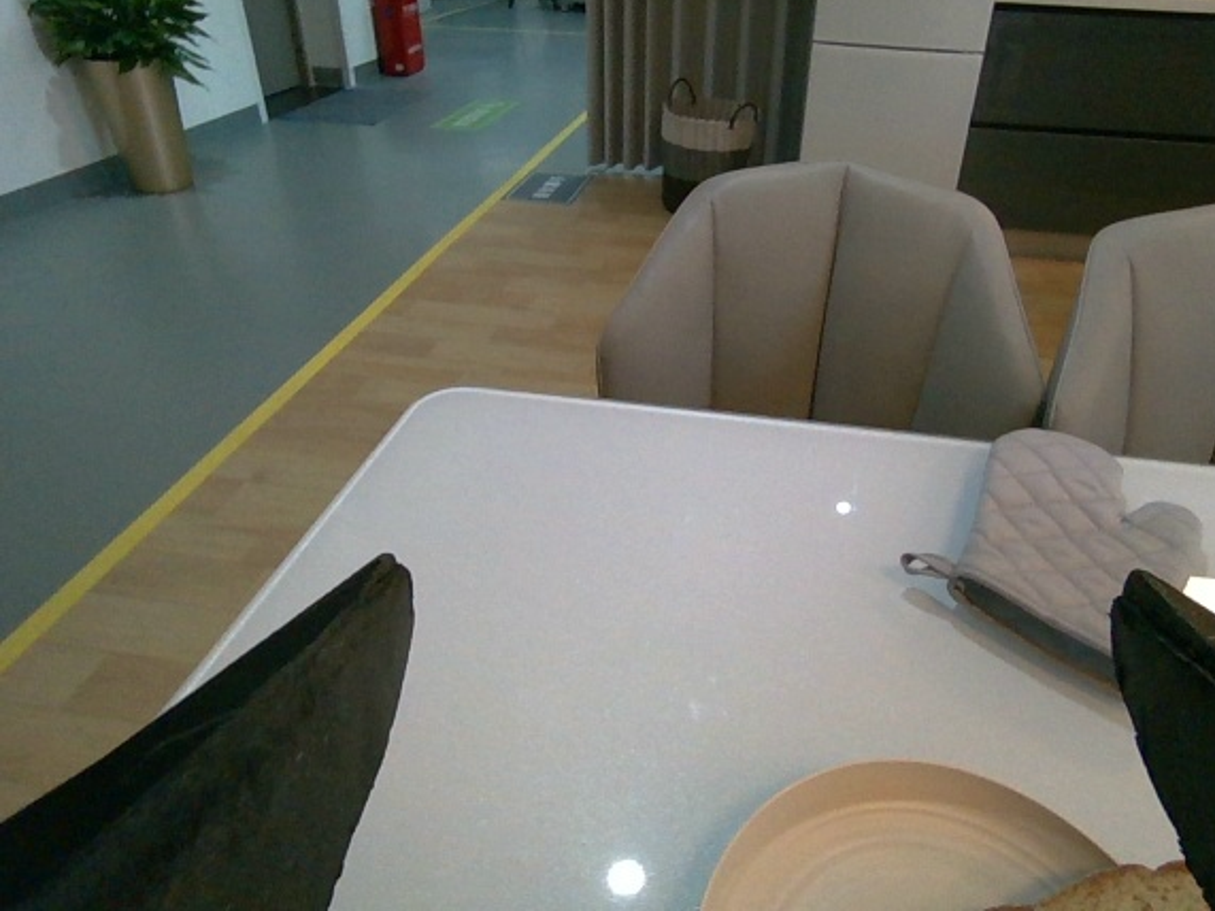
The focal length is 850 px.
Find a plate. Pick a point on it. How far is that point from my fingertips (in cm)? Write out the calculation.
Where the fingertips would meet: pixel (754, 590), depth ≈ 10.2 cm
Plate: pixel (896, 837), depth ≈ 43.3 cm
Ahead = object depth - fingertip depth = 43.3 - 10.2 = 33.1 cm
Right of the fingertips ≈ 10.3 cm
Down from the fingertips ≈ 19.7 cm
Straight-line distance = √(ahead² + right² + down²) = √(33.1² + 10.3² + 19.7²) = 39.9 cm
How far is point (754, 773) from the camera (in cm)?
47.3
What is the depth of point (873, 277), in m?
0.856
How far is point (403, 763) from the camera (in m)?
0.473
